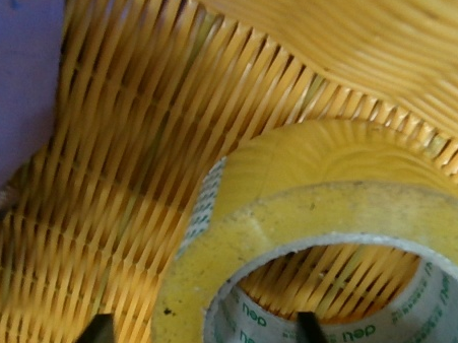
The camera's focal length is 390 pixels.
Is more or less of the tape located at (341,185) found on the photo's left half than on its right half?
less
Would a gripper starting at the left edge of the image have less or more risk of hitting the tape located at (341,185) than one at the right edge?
less
